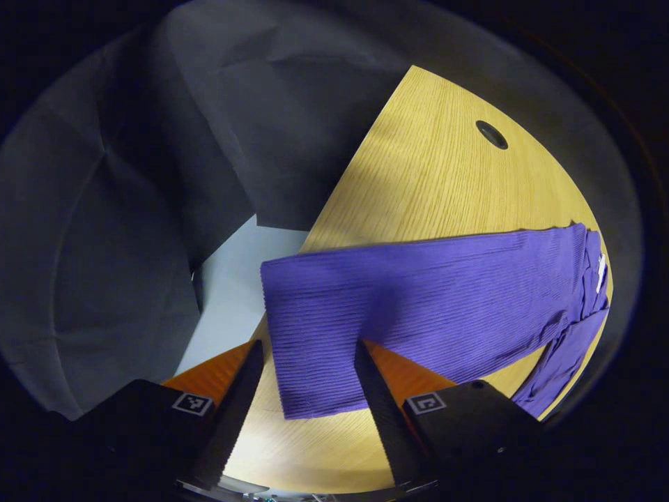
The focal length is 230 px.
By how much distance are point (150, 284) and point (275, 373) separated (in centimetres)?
49.1

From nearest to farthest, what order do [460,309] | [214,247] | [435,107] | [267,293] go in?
[267,293]
[460,309]
[435,107]
[214,247]

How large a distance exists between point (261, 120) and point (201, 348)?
0.994 meters

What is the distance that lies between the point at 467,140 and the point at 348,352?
274 millimetres

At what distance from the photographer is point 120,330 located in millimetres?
288

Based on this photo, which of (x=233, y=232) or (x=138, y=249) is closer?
(x=138, y=249)

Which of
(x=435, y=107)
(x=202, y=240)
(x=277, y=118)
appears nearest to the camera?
(x=435, y=107)

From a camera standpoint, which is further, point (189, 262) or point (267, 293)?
point (189, 262)

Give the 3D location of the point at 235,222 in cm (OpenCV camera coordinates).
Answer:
(-39.7, -13.3, 83.0)

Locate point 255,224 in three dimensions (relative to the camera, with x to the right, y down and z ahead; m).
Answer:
(-0.340, -0.131, 0.917)

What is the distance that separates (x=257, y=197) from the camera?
66.4 cm

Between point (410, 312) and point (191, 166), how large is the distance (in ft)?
1.926

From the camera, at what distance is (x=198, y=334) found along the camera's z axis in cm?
77.1

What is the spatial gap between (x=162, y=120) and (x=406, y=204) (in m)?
0.499

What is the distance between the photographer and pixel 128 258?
0.313m

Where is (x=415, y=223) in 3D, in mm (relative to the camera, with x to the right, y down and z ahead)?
(62, -24, 160)

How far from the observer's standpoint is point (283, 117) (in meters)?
0.397

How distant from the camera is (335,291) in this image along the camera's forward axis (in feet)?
0.457

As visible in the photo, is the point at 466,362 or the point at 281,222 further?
the point at 281,222

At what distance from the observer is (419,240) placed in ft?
0.512

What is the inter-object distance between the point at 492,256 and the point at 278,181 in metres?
0.555

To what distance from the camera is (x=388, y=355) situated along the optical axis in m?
0.117

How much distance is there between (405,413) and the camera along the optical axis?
0.214 feet
